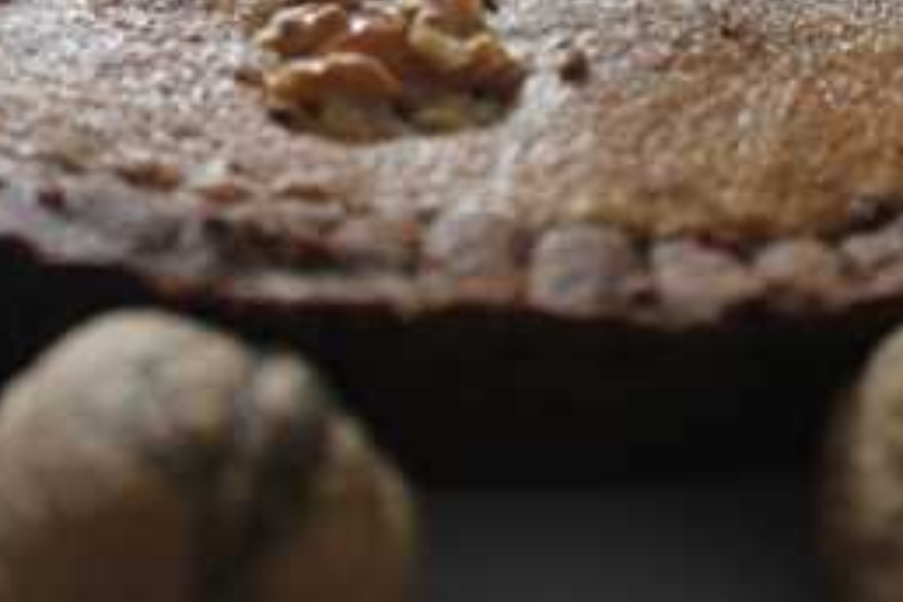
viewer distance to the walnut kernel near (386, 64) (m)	0.350
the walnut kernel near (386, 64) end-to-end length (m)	0.026
